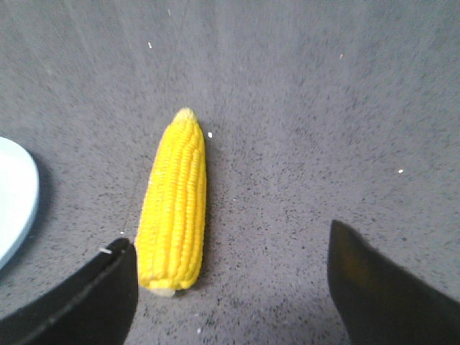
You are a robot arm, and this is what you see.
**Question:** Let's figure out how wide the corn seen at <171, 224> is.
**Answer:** 4.9 cm

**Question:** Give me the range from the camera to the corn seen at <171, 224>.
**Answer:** 26.1 cm

